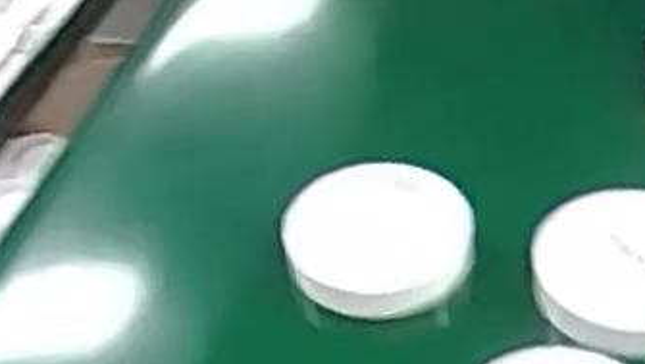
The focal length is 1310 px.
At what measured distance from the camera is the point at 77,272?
0.910 meters

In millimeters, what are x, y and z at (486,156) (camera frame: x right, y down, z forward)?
(101, -16, 806)

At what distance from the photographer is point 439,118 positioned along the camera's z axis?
806 millimetres

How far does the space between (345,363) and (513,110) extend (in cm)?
22.5

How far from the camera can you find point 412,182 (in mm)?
587

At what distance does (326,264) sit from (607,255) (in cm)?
11.9

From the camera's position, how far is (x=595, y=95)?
763 mm

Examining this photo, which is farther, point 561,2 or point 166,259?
point 166,259

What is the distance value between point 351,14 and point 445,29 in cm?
5.8

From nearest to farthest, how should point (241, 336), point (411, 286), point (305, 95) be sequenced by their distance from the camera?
point (411, 286) → point (305, 95) → point (241, 336)

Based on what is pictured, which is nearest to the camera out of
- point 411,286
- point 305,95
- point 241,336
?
point 411,286

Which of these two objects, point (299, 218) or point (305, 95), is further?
point (305, 95)

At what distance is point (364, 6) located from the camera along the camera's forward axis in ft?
2.599

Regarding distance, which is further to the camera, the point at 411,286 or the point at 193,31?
the point at 193,31

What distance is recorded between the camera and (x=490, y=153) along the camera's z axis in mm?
804

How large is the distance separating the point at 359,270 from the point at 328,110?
0.274m

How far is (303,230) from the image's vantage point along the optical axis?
564 millimetres

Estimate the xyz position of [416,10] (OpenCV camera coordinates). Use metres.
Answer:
(0.057, -0.103, 0.785)

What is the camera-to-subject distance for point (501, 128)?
79.3 centimetres

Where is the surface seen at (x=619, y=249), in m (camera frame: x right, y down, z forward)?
(0.124, 0.028, 0.541)

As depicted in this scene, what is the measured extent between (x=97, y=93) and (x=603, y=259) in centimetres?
42.8

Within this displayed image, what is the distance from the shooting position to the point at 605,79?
75.7 cm

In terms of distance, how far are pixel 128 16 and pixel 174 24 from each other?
0.033 meters
